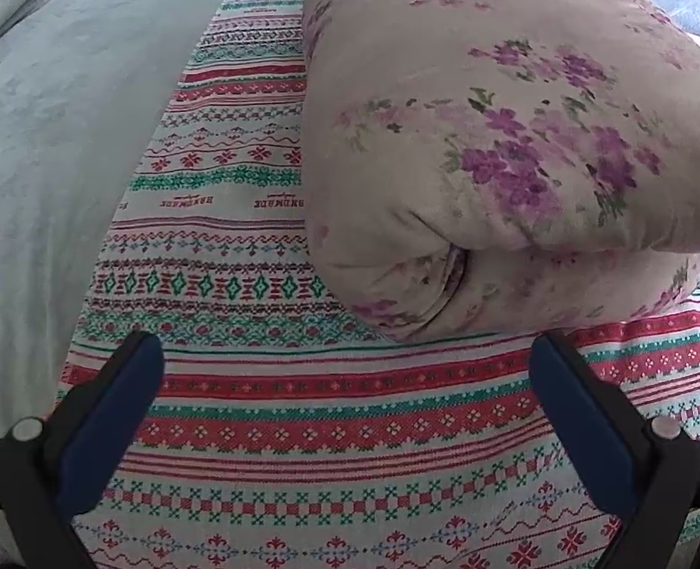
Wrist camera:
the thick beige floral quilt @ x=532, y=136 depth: 5.4 inches
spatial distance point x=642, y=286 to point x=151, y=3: 24.6 inches
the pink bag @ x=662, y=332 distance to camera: pink bag not visible
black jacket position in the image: not visible
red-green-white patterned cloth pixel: x=306, y=448
